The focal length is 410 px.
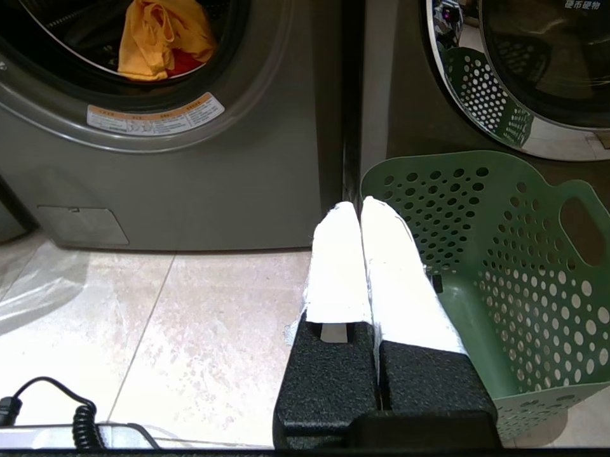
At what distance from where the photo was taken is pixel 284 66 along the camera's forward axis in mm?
629

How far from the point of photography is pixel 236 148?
0.748m

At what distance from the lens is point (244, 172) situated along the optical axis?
0.789 meters

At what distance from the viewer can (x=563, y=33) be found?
1.711 feet

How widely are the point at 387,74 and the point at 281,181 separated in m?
0.292

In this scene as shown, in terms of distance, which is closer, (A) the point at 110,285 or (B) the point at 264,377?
(B) the point at 264,377

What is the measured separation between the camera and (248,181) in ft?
2.642

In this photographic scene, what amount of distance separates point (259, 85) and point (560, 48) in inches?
17.08

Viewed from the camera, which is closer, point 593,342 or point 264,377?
point 593,342

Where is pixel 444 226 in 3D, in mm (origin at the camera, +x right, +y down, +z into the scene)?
(265, -3, 769)

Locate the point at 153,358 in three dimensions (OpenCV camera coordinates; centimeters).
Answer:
(-29.6, 25.6, 81.5)

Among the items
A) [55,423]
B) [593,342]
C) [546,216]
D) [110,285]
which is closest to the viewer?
[593,342]

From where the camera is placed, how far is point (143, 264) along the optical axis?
98.4 centimetres

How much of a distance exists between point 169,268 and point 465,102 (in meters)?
0.721

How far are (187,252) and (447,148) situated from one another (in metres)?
0.638

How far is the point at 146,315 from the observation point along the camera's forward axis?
886 mm

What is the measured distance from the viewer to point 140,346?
2.738 feet

